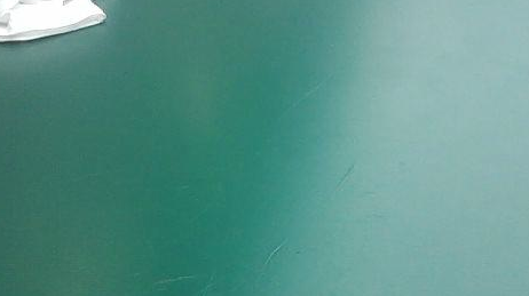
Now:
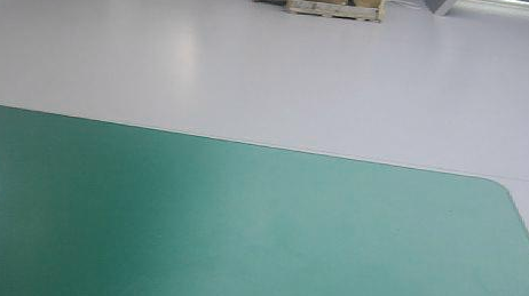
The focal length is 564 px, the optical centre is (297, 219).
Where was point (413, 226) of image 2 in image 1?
out of view
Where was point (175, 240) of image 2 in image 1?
[353, 47]
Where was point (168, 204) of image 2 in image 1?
[343, 10]
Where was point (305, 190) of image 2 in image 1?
out of view
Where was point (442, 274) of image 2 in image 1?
out of view
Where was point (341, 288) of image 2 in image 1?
out of view
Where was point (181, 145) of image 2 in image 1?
out of view
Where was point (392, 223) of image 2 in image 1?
out of view
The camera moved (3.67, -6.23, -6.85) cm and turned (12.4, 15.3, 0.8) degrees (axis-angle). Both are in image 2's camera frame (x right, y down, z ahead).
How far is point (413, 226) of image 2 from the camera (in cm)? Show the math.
Match in image 1: out of view, so can't triangulate
Depth by eye ≈ 67.5 cm
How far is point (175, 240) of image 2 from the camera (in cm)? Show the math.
Match in image 1: (353, 47)
Lens distortion: small
With the camera's turn undone = (353, 47) rotated by (-12.4, -15.3, -0.8) degrees = (200, 174)
Shift in y = 174 - 240 = -66 px
Pixels from centre = 174 - 219 = -45 px
Depth = (focal length * move down - pixels from centre * move ahead) / shift = (564 * (-6.23) - (-45) * (-6.85)) / (-66) = (-3513.72 - 308.25) / (-66) = -3821.97 / (-66) = 57.9 cm
